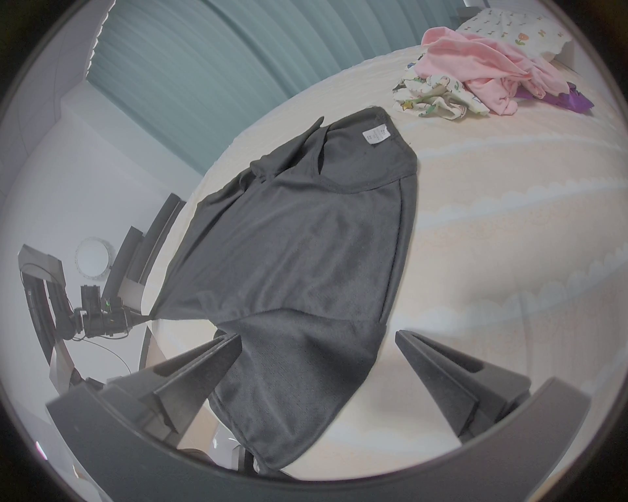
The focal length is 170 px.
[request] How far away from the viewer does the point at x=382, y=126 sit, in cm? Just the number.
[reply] 18.5
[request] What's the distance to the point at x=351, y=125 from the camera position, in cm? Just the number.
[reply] 20.7
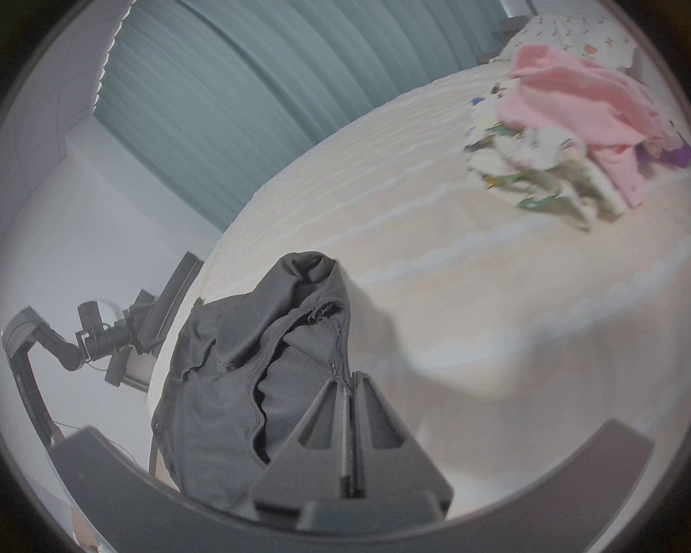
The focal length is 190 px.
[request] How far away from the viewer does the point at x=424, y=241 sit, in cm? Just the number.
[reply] 15.5
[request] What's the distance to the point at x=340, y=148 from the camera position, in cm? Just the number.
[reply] 54.3
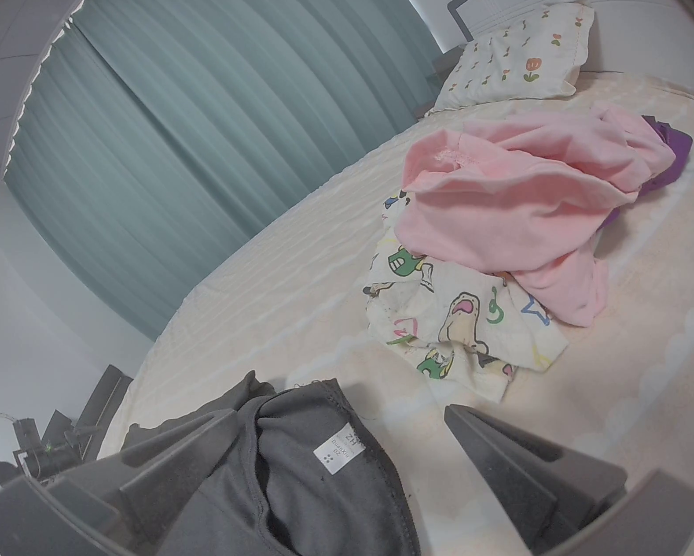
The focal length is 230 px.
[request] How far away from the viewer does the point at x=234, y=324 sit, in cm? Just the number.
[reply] 41.0
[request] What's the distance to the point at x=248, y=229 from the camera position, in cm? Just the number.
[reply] 143.0
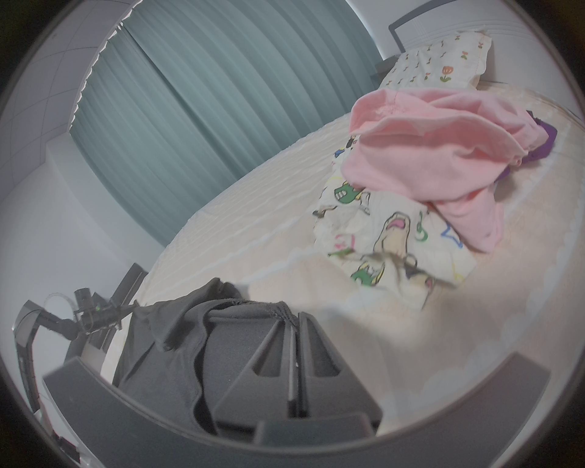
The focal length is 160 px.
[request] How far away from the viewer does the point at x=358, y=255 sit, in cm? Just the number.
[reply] 12.8
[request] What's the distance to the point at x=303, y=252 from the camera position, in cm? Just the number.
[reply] 18.6
